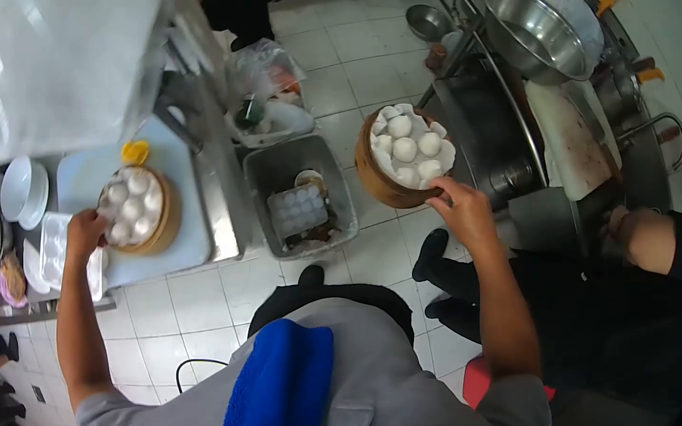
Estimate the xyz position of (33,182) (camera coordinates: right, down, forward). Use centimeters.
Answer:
(-75.3, -5.5, 41.2)

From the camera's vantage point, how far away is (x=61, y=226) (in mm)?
426

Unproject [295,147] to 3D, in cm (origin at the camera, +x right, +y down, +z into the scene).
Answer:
(-15.1, -21.7, 94.7)

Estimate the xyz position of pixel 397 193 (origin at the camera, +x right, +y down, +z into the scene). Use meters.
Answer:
(0.084, -0.027, 0.426)

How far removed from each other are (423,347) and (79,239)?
4.812ft

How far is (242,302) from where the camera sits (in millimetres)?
1266

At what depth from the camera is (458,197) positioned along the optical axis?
15.00 inches

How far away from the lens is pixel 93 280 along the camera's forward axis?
0.414 meters

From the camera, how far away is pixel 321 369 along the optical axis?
0.803 ft

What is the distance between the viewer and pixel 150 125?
19.58 inches

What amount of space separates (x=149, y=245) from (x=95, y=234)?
0.343 feet

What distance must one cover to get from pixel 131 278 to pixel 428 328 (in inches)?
51.09

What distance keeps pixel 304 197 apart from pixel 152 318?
1.033m

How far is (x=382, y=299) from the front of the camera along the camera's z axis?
0.869 meters

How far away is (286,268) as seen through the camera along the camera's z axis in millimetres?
1313

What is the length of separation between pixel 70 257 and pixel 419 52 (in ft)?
5.993

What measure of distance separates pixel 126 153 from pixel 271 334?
48.6cm

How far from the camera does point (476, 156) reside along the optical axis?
1.072 meters
